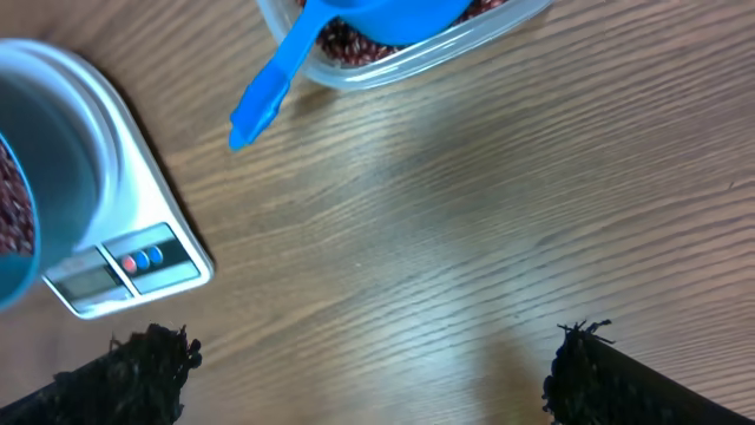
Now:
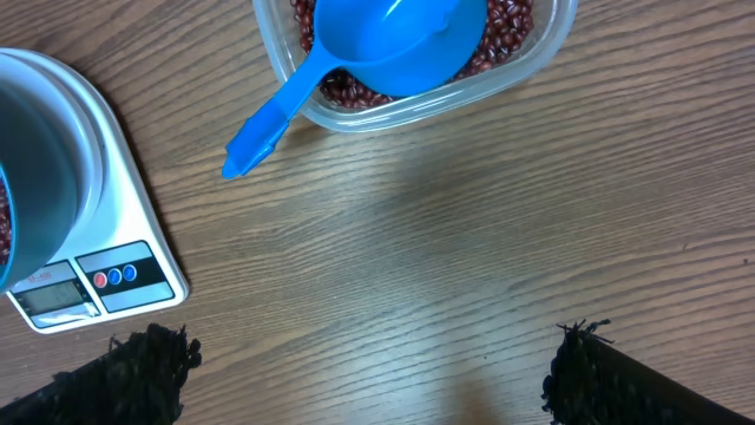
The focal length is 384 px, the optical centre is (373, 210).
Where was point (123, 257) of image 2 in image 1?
[147, 240]
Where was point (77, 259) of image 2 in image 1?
[104, 244]
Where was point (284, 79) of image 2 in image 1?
[282, 39]
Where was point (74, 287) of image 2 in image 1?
[106, 272]
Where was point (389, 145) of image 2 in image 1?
[401, 103]
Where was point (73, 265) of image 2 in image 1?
[102, 250]
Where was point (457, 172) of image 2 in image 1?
[474, 126]
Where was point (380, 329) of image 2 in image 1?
[406, 295]
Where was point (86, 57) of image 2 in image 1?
[89, 41]
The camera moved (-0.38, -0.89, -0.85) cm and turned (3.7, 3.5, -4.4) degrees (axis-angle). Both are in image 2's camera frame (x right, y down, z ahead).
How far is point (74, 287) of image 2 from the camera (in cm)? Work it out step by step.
Same point in image 1: (106, 272)
Lens distortion: small
Without the rotation = (106, 272) rotated by (-3.7, -3.5, 4.4) degrees = (61, 278)
Parallax in x = 61 − 74 = -13 px
Pixels from centre = 61 − 373 = -312 px
Depth = (focal length × move right − pixels from centre × move ahead) ÷ parallax = (384 × (-0.38) − (-312) × (-0.85)) ÷ (-13) = (-145.92 − 265.2) ÷ (-13) = -411.12 ÷ (-13) = 31.6 cm
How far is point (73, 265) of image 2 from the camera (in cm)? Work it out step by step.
Same point in image 1: (102, 250)
Lens distortion: small
Without the rotation = (102, 250) rotated by (-3.7, -3.5, 4.4) degrees = (60, 255)
Parallax in x = 60 − 73 = -13 px
Pixels from centre = 60 − 373 = -313 px
Depth = (focal length × move right − pixels from centre × move ahead) ÷ parallax = (384 × (-0.38) − (-313) × (-0.85)) ÷ (-13) = (-145.92 − 266.05) ÷ (-13) = -411.97 ÷ (-13) = 31.7 cm
